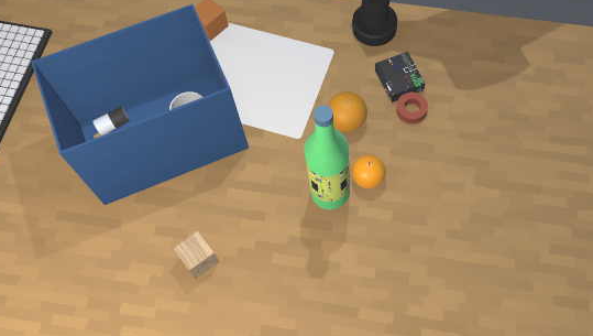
The distance from the camera to the cube at pixel (x=211, y=18) is 1.47 m.
The depth of the box at pixel (x=399, y=76) is 1.40 m.
Between the box at pixel (x=399, y=76) and the point at (x=139, y=184), the distance is 0.56 m.
As the crow flies, the point at (x=62, y=44) to the cube at pixel (x=211, y=18) is 0.34 m.
The point at (x=62, y=117) lies at roughly 1.29 m from the camera.
